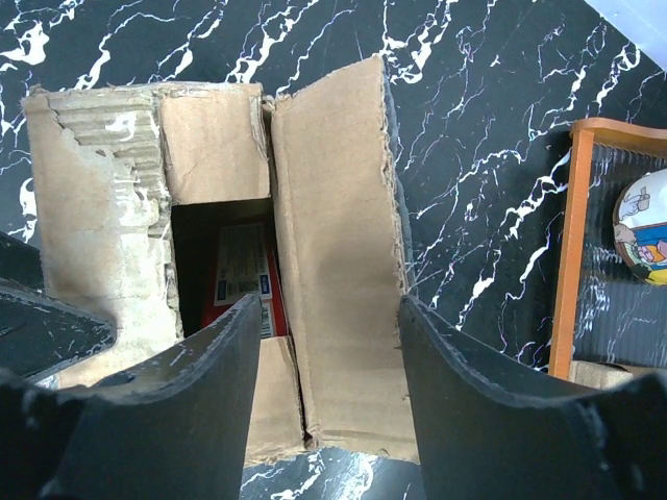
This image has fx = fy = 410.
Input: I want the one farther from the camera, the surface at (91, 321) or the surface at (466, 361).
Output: surface at (91, 321)
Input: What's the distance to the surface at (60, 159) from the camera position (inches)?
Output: 6.5
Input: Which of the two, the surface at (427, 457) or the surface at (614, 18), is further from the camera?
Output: surface at (614, 18)
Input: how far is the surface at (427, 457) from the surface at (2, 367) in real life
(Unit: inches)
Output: 5.4
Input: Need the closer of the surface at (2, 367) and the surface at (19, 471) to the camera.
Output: surface at (19, 471)
